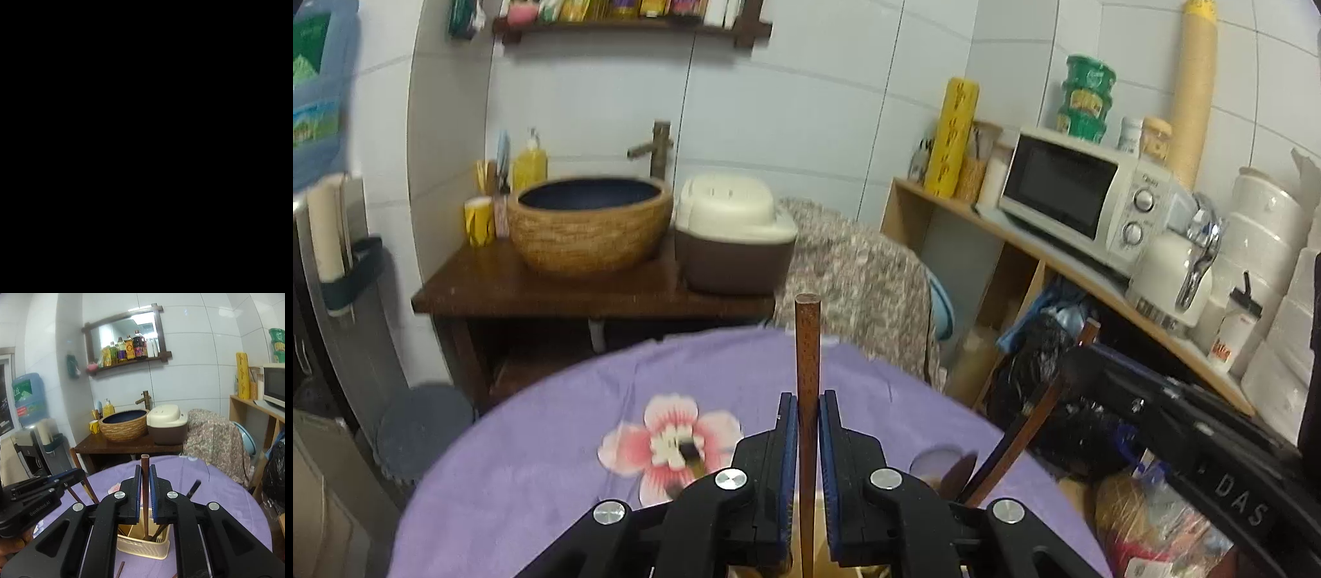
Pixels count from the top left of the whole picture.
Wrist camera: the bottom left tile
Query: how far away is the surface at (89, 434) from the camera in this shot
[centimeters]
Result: Roughly 116.0 cm.
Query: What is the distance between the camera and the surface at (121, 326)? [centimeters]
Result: The camera is 89.8 cm from the surface at (121, 326).
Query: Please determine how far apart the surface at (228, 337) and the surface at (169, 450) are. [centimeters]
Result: roughly 110.2 cm
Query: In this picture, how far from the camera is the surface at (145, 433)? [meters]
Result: Looks like 0.926 m.
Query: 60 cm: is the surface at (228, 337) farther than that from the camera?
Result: Yes.
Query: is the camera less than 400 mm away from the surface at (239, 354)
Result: No.
